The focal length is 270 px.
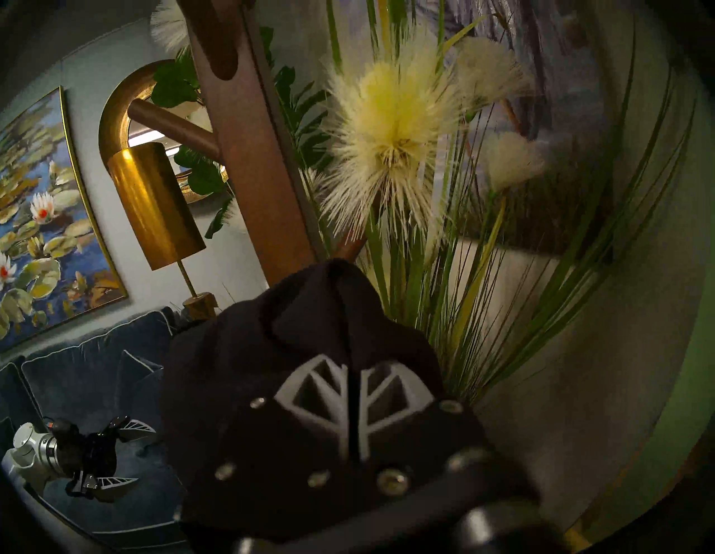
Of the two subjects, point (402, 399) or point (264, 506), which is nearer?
point (264, 506)

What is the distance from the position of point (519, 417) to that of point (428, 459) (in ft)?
3.107

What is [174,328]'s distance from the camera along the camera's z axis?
1.191 meters

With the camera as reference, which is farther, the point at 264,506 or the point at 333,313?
the point at 333,313

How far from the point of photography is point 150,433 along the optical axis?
35.2 centimetres

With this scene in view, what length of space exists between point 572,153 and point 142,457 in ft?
5.099

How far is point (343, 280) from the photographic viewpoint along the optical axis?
12.8 centimetres

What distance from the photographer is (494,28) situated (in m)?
0.385

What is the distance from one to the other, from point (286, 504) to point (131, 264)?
5.758 feet

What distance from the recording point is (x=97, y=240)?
1.215 metres

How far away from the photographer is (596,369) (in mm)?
477

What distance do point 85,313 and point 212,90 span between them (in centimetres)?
175.0

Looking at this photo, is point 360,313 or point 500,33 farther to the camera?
point 500,33

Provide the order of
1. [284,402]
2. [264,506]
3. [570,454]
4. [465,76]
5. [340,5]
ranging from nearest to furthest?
[264,506] < [284,402] < [465,76] < [570,454] < [340,5]

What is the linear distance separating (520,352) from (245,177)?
0.594 m

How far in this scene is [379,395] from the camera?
83 mm

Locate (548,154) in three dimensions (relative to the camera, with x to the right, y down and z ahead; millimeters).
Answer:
(334, -205, 414)

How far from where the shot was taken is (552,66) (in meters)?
0.335

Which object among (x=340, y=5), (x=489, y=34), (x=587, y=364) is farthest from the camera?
(x=340, y=5)

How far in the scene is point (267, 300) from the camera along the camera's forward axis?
0.425ft

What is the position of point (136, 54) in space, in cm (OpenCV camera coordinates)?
(-115.2, -117.9, 108.7)

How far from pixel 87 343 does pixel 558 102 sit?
180.7 centimetres

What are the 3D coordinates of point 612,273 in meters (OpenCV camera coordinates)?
(0.452, -0.002, 0.402)
